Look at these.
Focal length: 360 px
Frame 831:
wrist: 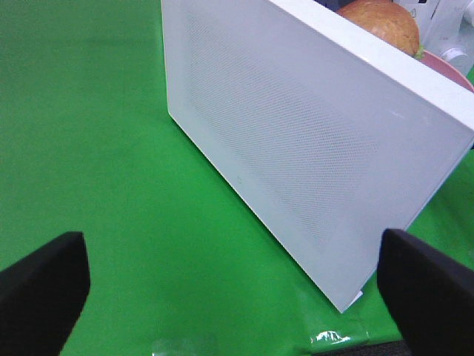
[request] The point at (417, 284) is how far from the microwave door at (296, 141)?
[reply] 19.8 cm
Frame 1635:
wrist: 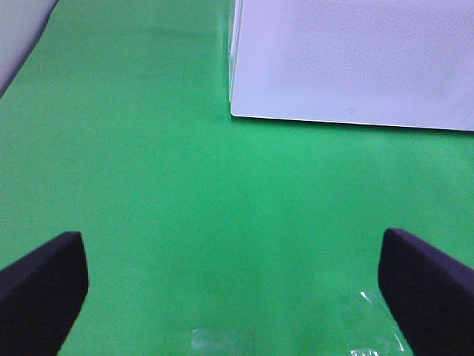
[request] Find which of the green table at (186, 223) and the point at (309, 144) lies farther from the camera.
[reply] the point at (309, 144)
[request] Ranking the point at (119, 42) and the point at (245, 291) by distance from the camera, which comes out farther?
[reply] the point at (119, 42)
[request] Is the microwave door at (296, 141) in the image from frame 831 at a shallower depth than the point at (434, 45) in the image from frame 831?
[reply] yes
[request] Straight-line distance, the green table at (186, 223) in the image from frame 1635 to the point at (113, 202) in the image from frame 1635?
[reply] 8.9 cm
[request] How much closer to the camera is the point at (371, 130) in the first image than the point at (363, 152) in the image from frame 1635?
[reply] 26.0 cm
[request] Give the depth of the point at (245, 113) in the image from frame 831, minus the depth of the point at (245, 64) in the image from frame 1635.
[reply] -9.6 cm
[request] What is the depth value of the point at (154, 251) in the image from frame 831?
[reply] 39.9 cm
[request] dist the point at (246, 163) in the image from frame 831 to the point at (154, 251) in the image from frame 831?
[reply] 13.9 cm
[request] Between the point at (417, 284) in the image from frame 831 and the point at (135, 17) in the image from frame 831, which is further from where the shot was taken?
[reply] the point at (135, 17) in the image from frame 831
